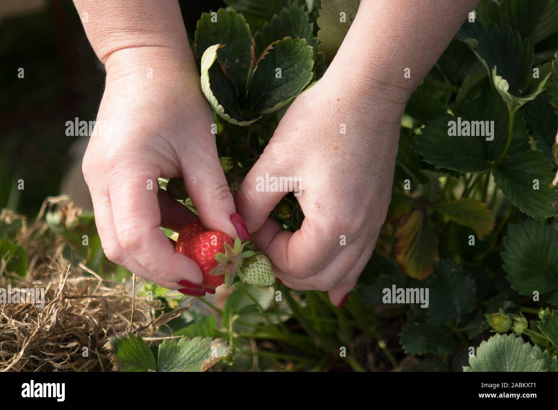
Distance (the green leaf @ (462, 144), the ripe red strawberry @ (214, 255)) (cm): 18.9
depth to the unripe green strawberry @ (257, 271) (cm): 44.9
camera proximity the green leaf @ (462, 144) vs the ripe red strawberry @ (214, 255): ripe red strawberry
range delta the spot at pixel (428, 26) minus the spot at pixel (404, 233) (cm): -12.8
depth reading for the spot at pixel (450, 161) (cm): 49.8
